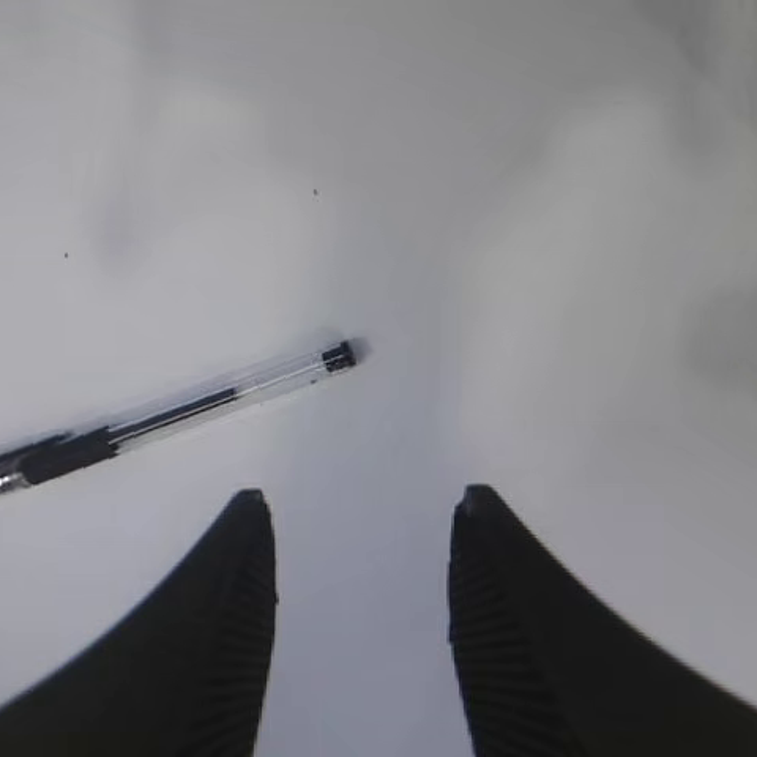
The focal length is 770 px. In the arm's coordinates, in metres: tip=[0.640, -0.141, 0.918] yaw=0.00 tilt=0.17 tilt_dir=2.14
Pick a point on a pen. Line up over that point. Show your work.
Pen: pixel (180, 412)
Going straight down, the gripper lands at: (386, 321)
Error right in the picture ≈ -0.065 m
Error up in the picture ≈ -0.030 m
Picture right, in the arm's axes = (cos(yaw), sin(yaw)) = (cos(0.00), sin(0.00)) = (1.000, 0.000)
Picture up, in the arm's axes = (-sin(yaw), cos(yaw)) = (0.000, 1.000)
Move = error right × picture right + error up × picture up = -0.065 × (1.000, 0.000) + (-0.030) × (0.000, 1.000) = (-0.065, -0.030) m
New position = tip + move = (0.640, -0.141) + (-0.065, -0.030) = (0.575, -0.171) m
Length of the move = √((-0.065)² + (-0.030)²) = 0.072 m
Already lined up (within 0.02 m)? 0.072 ≥ 0.02, so no
